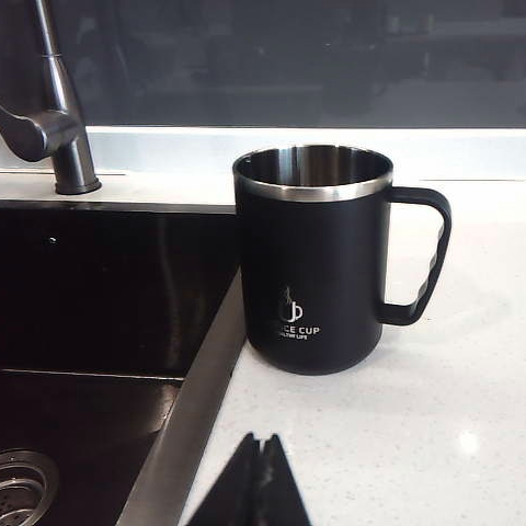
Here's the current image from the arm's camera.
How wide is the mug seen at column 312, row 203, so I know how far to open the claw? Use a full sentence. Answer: The mug seen at column 312, row 203 is roughly 10.4 centimeters across.
